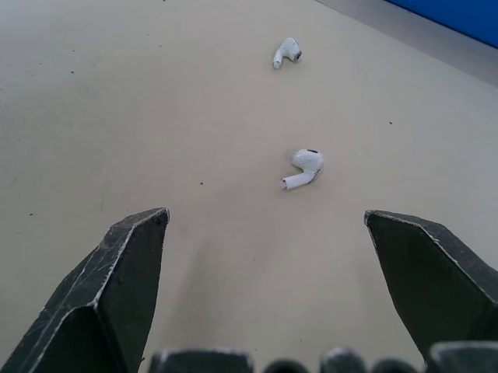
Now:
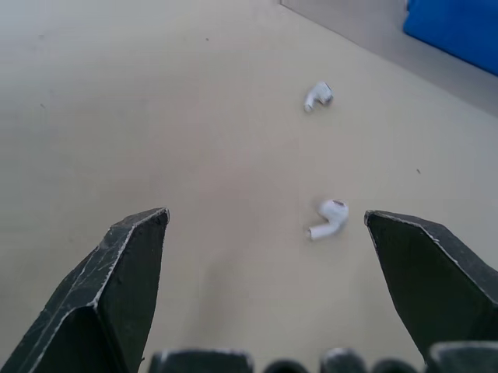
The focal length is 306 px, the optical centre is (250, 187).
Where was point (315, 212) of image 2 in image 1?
[289, 163]
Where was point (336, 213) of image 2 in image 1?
[310, 161]
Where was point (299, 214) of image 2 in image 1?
[273, 165]
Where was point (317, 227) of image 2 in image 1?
[291, 178]
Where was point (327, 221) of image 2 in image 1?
[301, 171]
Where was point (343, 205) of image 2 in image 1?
[317, 153]
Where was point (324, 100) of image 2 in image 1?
[293, 56]
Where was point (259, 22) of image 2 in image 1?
out of view
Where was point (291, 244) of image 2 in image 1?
[265, 195]
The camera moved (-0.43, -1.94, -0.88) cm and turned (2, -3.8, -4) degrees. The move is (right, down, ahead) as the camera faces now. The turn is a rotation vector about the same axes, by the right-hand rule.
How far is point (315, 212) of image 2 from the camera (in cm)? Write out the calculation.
Match in image 1: (289, 163)
Lens distortion: small
Corrected for the turn = (289, 163) rotated by (-2, 3.8, 4) degrees = (311, 177)
Parallax in y = 177 − 212 = -35 px
Pixels from centre = 177 − 187 = -10 px
Depth = (focal length × move down − pixels from centre × move ahead) / parallax = (306 × (-1.94) − (-10) × (-0.88)) / (-35) = (-593.64 − 8.8) / (-35) = -602.44 / (-35) = 17.2 cm
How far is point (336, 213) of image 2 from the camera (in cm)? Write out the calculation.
Match in image 1: (310, 161)
Lens distortion: small
Corrected for the turn = (310, 161) rotated by (-2, 3.8, 4) degrees = (333, 176)
Parallax in y = 176 − 213 = -37 px
Pixels from centre = 176 − 187 = -11 px
Depth = (focal length × move down − pixels from centre × move ahead) / parallax = (306 × (-1.94) − (-11) × (-0.88)) / (-37) = (-593.64 − 9.68) / (-37) = -603.32 / (-37) = 16.3 cm
